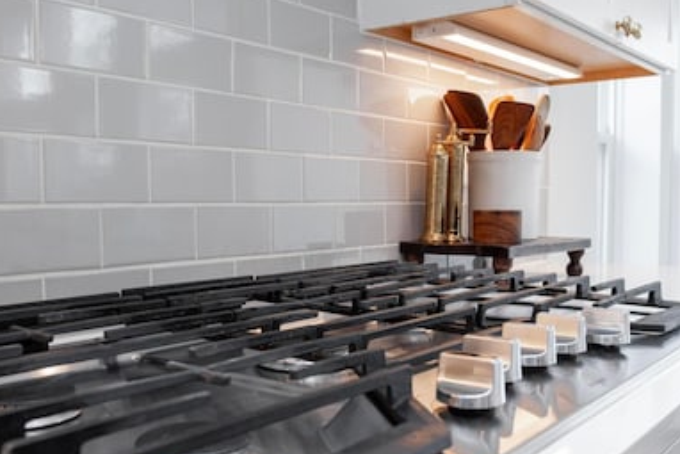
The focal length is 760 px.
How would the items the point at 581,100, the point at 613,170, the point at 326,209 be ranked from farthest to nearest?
the point at 613,170 > the point at 581,100 > the point at 326,209

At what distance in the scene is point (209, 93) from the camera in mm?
1174

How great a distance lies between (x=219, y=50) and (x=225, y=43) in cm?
2

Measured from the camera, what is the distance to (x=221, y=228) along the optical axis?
1.20m

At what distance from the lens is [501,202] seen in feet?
5.23

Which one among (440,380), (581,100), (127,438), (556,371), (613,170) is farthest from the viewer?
(613,170)

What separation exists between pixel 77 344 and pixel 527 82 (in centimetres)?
164

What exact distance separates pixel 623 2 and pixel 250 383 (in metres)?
1.45

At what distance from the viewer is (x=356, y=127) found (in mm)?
1490

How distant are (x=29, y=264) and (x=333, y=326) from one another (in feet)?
1.44

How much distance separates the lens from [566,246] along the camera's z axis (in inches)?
66.0

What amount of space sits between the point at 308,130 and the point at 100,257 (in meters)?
0.49

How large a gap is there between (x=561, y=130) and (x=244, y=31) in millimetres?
1257

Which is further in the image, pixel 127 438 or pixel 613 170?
pixel 613 170

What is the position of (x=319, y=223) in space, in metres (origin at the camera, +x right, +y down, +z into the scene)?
(-0.04, -0.01, 1.40)

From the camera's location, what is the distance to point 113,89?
40.6 inches

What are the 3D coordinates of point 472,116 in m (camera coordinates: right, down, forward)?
(0.29, -0.24, 1.71)

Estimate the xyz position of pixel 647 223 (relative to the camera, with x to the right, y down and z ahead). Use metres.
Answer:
(1.29, -0.01, 3.22)

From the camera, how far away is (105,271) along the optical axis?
1.02 metres

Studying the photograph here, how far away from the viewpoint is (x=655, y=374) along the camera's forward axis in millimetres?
727

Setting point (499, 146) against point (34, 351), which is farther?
point (499, 146)

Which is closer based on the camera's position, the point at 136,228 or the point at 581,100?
the point at 136,228

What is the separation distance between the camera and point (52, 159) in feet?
3.16
